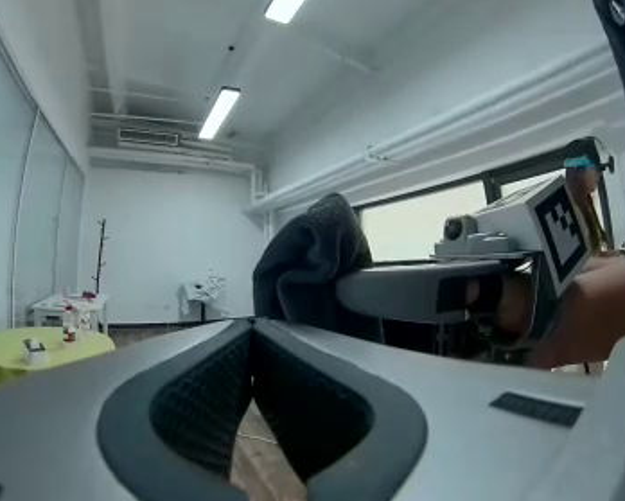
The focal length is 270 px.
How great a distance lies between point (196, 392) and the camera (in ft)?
0.249

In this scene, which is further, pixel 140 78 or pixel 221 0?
pixel 140 78

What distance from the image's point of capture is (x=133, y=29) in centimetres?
164.7

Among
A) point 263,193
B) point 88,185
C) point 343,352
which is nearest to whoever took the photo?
point 343,352

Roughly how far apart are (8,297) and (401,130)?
3.380 meters

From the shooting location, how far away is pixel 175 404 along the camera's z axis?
67 mm

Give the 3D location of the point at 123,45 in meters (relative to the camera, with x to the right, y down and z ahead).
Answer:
(-1.851, -2.023, 1.784)

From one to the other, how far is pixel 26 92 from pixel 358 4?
2790 mm

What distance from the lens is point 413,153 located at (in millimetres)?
2178

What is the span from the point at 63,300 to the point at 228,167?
2912mm

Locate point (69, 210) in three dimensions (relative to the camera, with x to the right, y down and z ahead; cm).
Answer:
(-269.1, -31.9, 227.1)

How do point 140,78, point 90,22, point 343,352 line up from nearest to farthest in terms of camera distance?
point 343,352, point 90,22, point 140,78

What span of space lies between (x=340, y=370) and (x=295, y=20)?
2760 mm

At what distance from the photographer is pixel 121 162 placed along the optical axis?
10.180ft

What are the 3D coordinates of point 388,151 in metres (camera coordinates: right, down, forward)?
(0.663, -0.799, 2.198)

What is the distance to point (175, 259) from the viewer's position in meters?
3.583

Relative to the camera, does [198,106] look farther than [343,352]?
Yes

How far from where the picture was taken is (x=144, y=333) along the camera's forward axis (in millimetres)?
3313

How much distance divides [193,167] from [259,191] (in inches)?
44.17

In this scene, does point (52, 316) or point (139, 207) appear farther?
point (139, 207)

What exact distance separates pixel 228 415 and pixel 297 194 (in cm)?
347.5

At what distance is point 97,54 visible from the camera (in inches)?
71.53

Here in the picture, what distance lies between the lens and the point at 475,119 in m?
1.692
